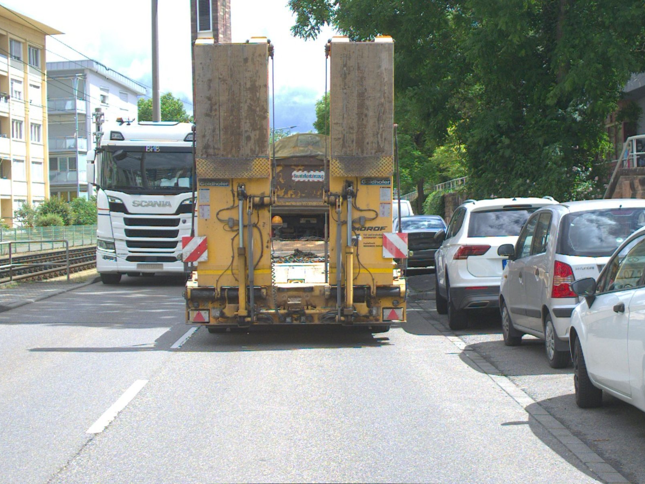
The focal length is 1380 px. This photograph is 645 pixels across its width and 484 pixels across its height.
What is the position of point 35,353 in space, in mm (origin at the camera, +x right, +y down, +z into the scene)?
(-3179, 1229, 15280)

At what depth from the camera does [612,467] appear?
8.41m

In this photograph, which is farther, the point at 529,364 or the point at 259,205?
the point at 259,205

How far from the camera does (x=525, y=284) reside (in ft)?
49.4

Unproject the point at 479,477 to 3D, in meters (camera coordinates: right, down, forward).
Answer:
(0.91, 1.36, 8.04)

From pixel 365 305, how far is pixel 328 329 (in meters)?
0.50

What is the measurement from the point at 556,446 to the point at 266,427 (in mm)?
2178

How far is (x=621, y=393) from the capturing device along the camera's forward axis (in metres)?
9.58

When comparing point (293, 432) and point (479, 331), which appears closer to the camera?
point (293, 432)

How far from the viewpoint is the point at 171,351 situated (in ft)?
51.1

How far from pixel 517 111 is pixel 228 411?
16286mm

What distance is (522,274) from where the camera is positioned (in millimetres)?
14871

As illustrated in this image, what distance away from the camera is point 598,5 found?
81.1 feet

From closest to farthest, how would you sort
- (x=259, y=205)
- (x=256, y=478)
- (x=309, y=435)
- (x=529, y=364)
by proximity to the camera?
1. (x=256, y=478)
2. (x=309, y=435)
3. (x=529, y=364)
4. (x=259, y=205)

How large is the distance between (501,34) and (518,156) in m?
2.28

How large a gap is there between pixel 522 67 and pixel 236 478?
19.5m

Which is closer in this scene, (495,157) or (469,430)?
(469,430)

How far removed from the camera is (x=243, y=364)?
14240 mm

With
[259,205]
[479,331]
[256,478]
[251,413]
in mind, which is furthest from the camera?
[479,331]

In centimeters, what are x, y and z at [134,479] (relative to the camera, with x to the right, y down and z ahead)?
(-109, 137, 800)

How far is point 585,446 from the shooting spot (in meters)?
9.14

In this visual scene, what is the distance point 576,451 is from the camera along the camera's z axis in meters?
8.98

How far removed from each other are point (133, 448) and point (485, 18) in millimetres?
19058
